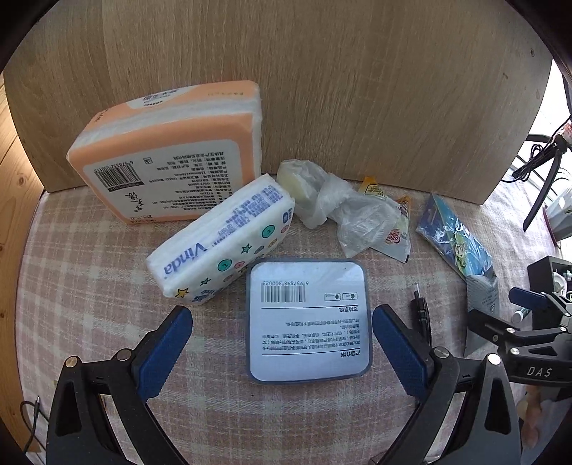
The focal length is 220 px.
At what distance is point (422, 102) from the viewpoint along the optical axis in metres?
0.11

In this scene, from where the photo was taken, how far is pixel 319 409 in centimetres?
11.9

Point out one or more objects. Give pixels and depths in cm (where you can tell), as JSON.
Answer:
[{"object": "flat grey tin", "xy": [308, 320]}, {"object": "small snack sachet", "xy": [397, 229]}, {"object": "white Vinda tissue pack", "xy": [222, 246]}, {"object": "wooden board", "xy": [321, 89], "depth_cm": 11.2}, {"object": "orange tissue pack", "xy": [171, 153]}]

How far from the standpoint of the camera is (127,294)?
0.13 meters

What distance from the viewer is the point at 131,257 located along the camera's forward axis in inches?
5.73

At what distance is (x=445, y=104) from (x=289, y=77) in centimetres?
11.6

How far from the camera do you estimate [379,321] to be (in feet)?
0.34

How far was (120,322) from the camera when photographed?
0.411ft

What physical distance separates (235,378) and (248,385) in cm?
1.0

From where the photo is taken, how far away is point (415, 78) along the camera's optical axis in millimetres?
93

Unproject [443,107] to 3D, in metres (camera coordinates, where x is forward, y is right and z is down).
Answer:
(0.107, 0.118, -0.099)

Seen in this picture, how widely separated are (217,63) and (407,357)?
0.17 m

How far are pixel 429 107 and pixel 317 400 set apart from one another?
0.22 metres

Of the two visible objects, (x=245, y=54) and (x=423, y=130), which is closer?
(x=245, y=54)

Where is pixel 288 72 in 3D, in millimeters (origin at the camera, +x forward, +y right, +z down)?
(101, 3, -99)

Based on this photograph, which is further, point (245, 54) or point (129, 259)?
point (129, 259)

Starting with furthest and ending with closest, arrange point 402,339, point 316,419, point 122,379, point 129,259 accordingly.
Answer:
point 129,259 > point 316,419 > point 402,339 > point 122,379

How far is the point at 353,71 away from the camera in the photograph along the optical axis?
99mm
